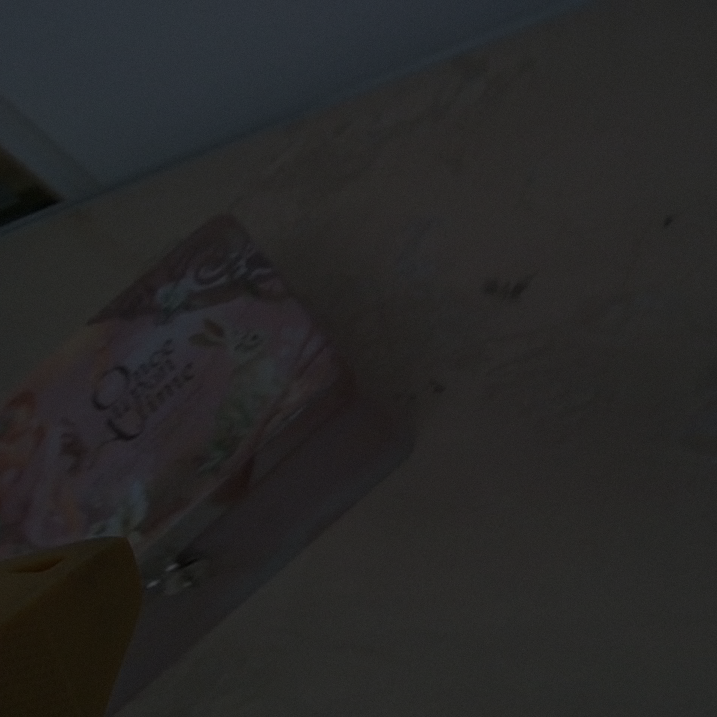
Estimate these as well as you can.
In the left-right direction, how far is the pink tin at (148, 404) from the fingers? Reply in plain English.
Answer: Probably 14.7 cm left.
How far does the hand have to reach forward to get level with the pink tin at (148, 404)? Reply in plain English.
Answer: Something like 18.8 cm.
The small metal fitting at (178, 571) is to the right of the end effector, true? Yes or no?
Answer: no
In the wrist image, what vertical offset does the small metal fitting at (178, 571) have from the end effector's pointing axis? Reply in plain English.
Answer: Approximately 13.4 cm down.
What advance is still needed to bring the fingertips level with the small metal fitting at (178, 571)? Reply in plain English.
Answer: That'd be 12.2 cm.
